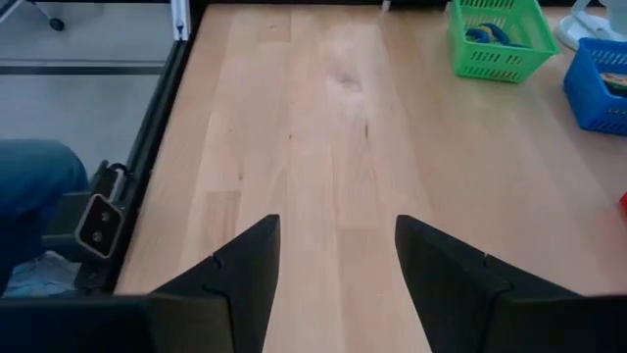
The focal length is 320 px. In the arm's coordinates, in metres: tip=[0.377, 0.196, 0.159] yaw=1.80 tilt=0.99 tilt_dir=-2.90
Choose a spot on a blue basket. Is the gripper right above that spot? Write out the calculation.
Blue basket: pixel (600, 107)
Where the gripper would land: (327, 328)
Gap right in the image ~ 0.304 m
Gap up in the image ~ 0.217 m
Image right, in the arm's axes = (cos(yaw), sin(yaw)) = (cos(1.80), sin(1.80)) = (-0.227, 0.974)
Image up, in the arm's axes = (-sin(yaw), cos(yaw)) = (-0.974, -0.227)
Move = gap right * image right + gap up * image up = 0.304 * (-0.227, 0.974) + 0.217 * (-0.974, -0.227) = (-0.280, 0.247) m
Goal = tip + move = (0.377, 0.196) + (-0.280, 0.247) = (0.097, 0.443) m
Length of the move = sqrt((-0.280)**2 + 0.247**2) = 0.373 m
Lined up (within 0.02 m)? 0.373 >= 0.02, so no
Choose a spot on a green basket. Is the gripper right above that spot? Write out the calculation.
Green basket: pixel (484, 60)
Where the gripper would land: (327, 328)
Gap right in the image ~ 0.206 m
Gap up in the image ~ 0.304 m
Image right, in the arm's axes = (cos(yaw), sin(yaw)) = (cos(1.80), sin(1.80)) = (-0.227, 0.974)
Image up, in the arm's axes = (-sin(yaw), cos(yaw)) = (-0.974, -0.227)
Move = gap right * image right + gap up * image up = 0.206 * (-0.227, 0.974) + 0.304 * (-0.974, -0.227) = (-0.343, 0.132) m
Goal = tip + move = (0.377, 0.196) + (-0.343, 0.132) = (0.034, 0.328) m
Length of the move = sqrt((-0.343)**2 + 0.132**2) = 0.368 m
Lined up (within 0.02 m)? 0.368 >= 0.02, so no
